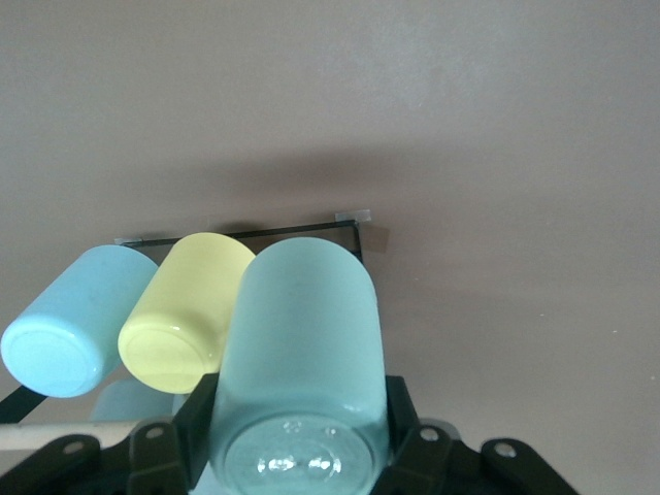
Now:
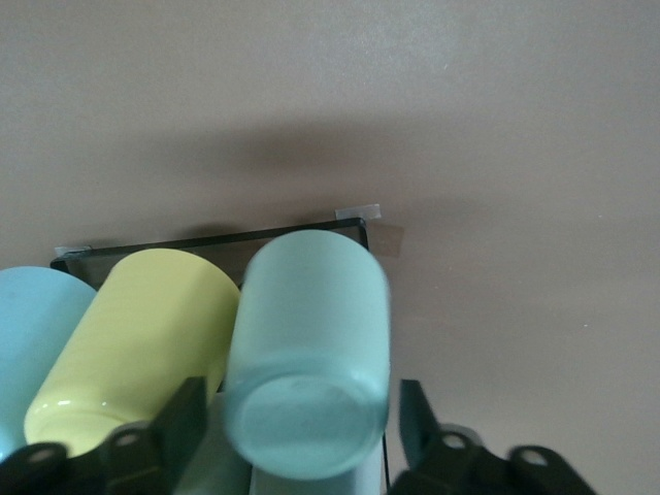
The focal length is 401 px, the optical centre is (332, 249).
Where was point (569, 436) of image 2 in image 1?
[534, 414]
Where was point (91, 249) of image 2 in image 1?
[142, 240]
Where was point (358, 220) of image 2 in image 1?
[353, 221]
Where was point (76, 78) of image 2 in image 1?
[143, 110]
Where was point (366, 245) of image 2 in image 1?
[358, 244]
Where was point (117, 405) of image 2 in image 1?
[179, 327]
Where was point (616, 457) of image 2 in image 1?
[575, 434]
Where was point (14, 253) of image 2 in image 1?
[84, 242]
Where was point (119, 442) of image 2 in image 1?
on the gripper
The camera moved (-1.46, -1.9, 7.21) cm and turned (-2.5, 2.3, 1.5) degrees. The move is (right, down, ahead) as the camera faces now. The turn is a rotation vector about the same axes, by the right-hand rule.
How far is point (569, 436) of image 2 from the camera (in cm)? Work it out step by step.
In image 1: (534, 414)
Lens distortion: small
Without the rotation = (534, 414) rotated by (2.5, -2.3, -1.5) degrees = (515, 386)
Shift in x = 515 - 569 = -54 px
Pixels from centre = 515 - 332 = 183 px
Depth = (focal length * move right - pixels from centre * move ahead) / shift = (401 * (-1.46) - 183 * 7.21) / (-54) = (-585.46 - 1319.43) / (-54) = -1904.89 / (-54) = 35.3 cm
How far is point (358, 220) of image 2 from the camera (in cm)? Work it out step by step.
In image 1: (353, 221)
Lens distortion: small
Without the rotation = (353, 221) rotated by (2.5, -2.3, -1.5) degrees = (336, 203)
Shift in x = 336 - 358 = -22 px
Pixels from centre = 336 - 332 = 4 px
Depth = (focal length * move right - pixels from centre * move ahead) / shift = (401 * (-1.46) - 4 * 7.21) / (-22) = (-585.46 - 28.84) / (-22) = -614.3 / (-22) = 27.9 cm
